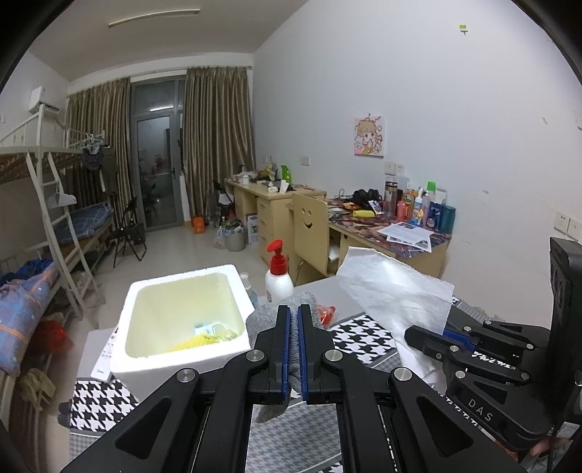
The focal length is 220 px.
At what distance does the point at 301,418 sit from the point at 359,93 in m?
1.890

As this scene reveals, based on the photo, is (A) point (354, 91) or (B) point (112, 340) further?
(A) point (354, 91)

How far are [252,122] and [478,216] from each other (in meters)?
3.587

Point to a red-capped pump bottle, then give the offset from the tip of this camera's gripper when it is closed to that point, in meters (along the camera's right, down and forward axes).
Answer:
(278,280), offset (-0.021, 0.008, 0.216)

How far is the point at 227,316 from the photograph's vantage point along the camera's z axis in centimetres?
34.4

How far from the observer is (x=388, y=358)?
353 millimetres

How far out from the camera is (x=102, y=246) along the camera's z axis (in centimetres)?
224.0

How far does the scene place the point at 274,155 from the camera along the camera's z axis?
288.2 centimetres

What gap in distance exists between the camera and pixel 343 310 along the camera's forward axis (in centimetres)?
49.1

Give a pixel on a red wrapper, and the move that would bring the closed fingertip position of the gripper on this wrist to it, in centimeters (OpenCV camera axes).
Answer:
(326, 313), offset (6.9, 8.8, 31.5)

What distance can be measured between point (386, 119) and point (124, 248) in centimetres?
333.1

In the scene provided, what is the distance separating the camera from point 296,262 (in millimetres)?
1642

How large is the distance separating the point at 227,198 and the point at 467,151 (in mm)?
2862

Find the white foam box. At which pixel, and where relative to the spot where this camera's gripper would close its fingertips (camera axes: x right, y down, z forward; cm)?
(182,358), offset (-10.3, 6.4, 4.4)

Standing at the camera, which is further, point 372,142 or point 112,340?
point 372,142

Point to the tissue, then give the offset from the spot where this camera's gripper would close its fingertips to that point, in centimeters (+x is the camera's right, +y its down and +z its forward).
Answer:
(393,295), offset (8.6, 0.1, 4.4)

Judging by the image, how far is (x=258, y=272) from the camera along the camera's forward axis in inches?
85.42

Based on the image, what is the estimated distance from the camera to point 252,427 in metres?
0.242

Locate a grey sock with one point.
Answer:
[266, 318]

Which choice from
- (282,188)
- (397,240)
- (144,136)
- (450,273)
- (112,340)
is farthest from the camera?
(144,136)

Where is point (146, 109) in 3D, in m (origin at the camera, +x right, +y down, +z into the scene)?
(-2.404, -2.364, 2.512)

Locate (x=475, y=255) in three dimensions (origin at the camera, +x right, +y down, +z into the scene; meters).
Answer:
(0.997, 0.014, 0.921)
